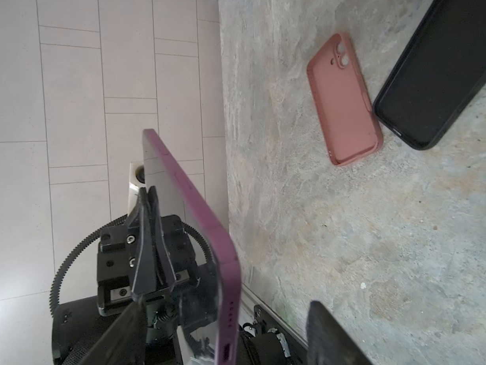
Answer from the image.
Input: Give me a length estimate for the pink phone case @ (350, 128). Roughly is fine.
Output: Around 0.15 meters long.
Input: what is distance between the pink phone case @ (350, 128) and the purple phone @ (187, 202)
Roughly is fine.
Output: Around 0.29 meters.
Input: Camera distance of the pink phone case @ (350, 128)? Roughly is fine.
Output: 0.33 meters.
